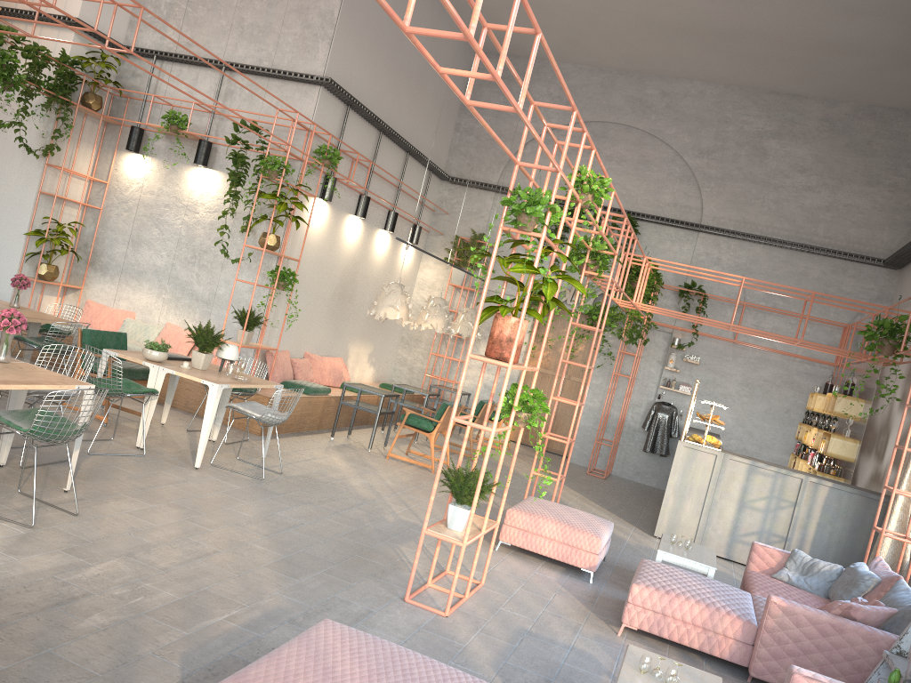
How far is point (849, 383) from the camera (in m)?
10.602
